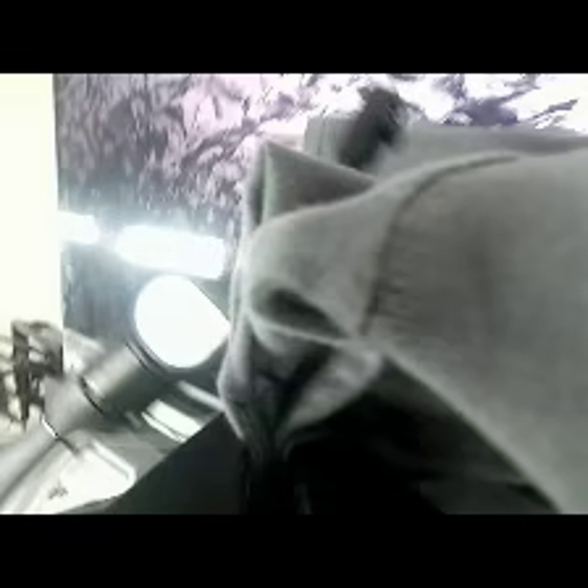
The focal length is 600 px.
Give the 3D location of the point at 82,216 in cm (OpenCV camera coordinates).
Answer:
(-29.1, -18.5, 101.3)

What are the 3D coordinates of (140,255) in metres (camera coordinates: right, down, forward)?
(-0.168, -0.103, 0.878)

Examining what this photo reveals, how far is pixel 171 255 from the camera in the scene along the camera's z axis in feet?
2.66

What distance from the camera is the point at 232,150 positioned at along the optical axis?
686 millimetres

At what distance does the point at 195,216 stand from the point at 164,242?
0.08 meters

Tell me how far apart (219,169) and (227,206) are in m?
0.05

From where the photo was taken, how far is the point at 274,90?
2.021ft

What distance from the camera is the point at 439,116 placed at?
1.548 ft

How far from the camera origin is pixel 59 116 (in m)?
1.04

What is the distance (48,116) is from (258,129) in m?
0.55

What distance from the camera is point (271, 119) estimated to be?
0.62m

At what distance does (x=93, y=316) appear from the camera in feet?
3.37

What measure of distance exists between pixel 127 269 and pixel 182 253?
0.16m

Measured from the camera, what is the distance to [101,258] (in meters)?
0.98

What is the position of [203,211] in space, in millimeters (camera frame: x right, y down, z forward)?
(-65, -142, 743)

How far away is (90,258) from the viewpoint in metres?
1.01
